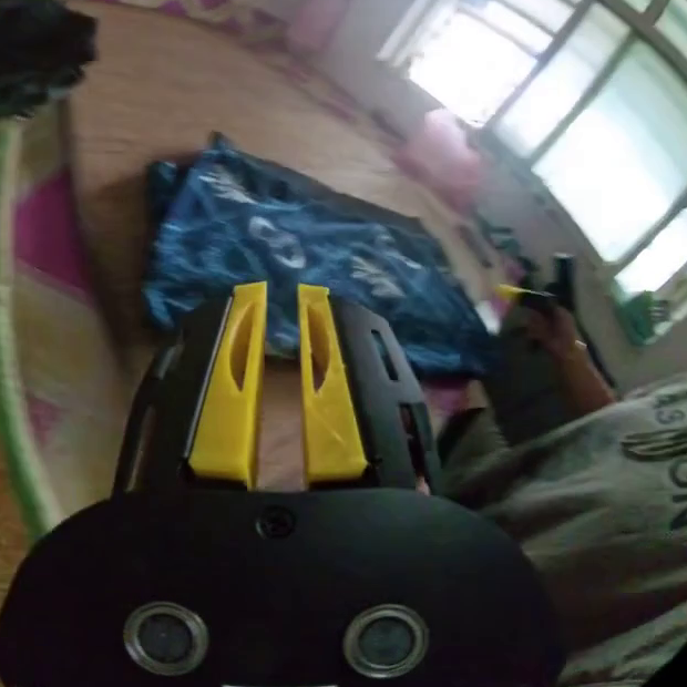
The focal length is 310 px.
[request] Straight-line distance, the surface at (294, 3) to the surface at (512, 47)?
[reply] about 1.82 m
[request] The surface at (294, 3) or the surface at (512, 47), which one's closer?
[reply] the surface at (512, 47)
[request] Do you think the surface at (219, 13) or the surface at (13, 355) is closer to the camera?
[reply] the surface at (13, 355)
